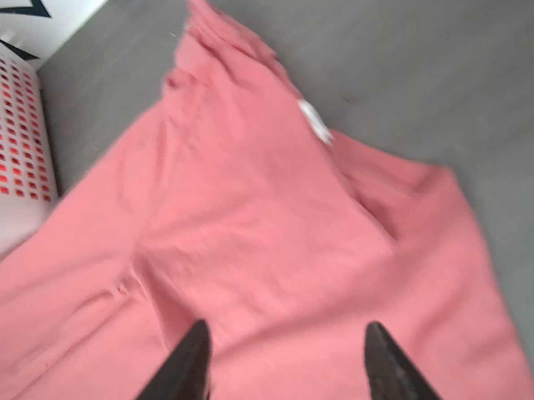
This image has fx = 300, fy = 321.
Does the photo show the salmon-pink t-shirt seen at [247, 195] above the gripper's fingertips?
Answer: Yes.
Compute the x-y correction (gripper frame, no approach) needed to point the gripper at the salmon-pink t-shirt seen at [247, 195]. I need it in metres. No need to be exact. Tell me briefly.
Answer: It's 0.03 metres left and 0.04 metres down.
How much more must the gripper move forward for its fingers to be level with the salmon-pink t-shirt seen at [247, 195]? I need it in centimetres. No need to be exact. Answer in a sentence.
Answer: Ignoring sideways offset, the salmon-pink t-shirt seen at [247, 195] is ahead of the fingertips along the gripper's axis by 14 centimetres.
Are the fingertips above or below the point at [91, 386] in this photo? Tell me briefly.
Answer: The fingertips appear above the point at [91, 386] in the photo.
